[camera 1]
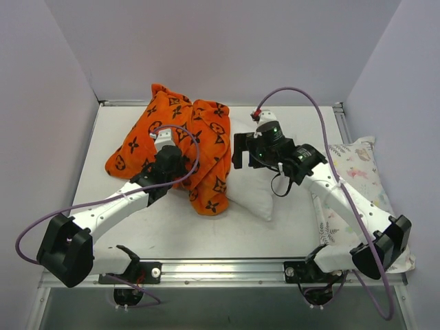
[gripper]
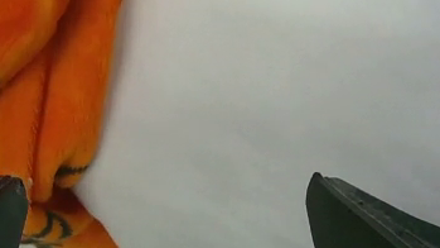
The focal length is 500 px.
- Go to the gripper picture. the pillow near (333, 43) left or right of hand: right
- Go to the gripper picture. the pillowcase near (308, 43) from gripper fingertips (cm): 10
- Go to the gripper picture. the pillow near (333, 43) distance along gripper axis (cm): 8
